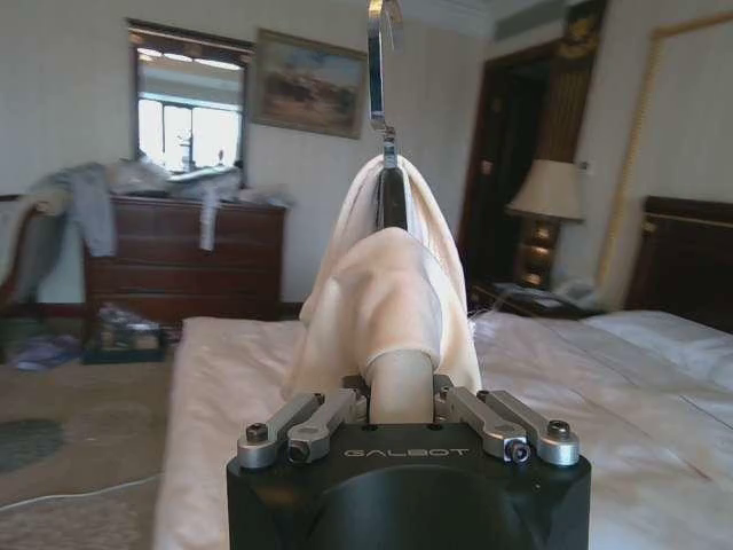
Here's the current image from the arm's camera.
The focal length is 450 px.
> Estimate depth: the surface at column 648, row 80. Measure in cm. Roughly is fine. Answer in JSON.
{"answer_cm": 228}
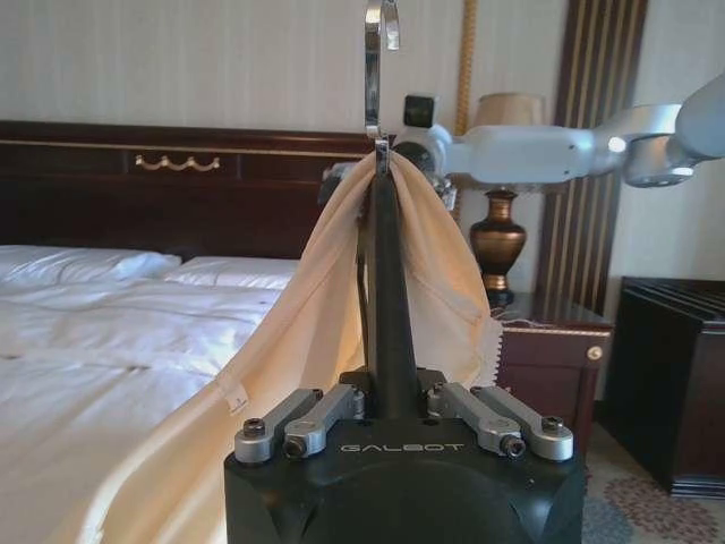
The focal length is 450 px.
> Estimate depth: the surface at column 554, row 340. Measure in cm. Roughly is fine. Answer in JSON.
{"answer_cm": 140}
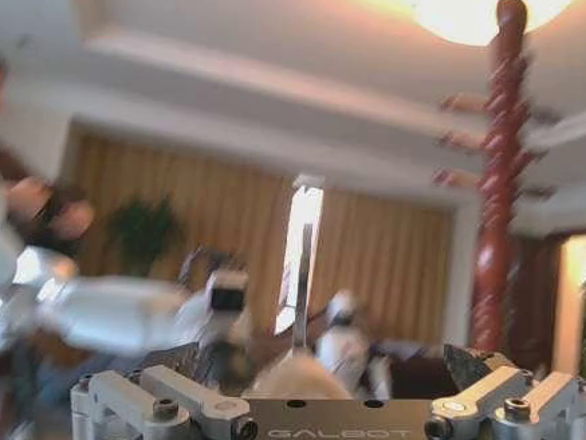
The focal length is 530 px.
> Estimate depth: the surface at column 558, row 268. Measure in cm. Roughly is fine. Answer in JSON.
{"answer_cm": 518}
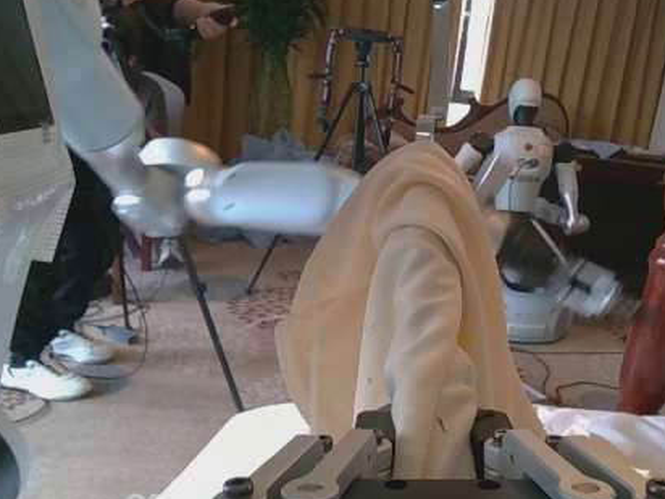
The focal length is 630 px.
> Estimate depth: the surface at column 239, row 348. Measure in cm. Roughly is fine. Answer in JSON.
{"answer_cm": 246}
